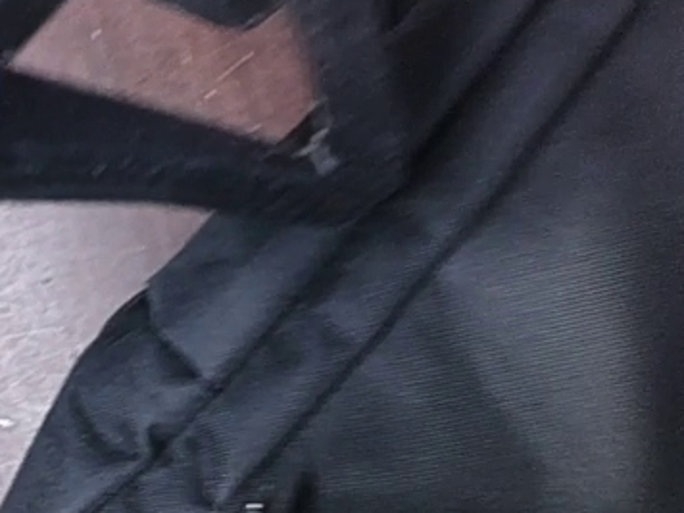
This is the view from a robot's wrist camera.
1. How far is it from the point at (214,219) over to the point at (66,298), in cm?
About 8.1cm
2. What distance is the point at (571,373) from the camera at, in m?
About 0.119m
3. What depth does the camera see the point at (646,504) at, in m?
About 0.114m
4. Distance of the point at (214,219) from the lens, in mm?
About 137mm
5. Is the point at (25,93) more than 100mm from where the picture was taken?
Nope
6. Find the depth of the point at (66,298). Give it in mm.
About 190mm
